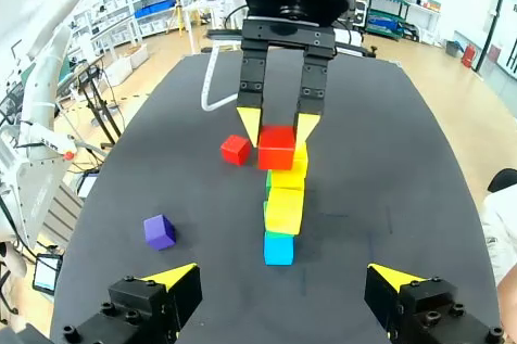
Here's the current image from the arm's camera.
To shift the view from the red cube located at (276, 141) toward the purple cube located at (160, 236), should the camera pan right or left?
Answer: Left
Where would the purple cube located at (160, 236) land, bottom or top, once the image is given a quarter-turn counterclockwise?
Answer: Bottom
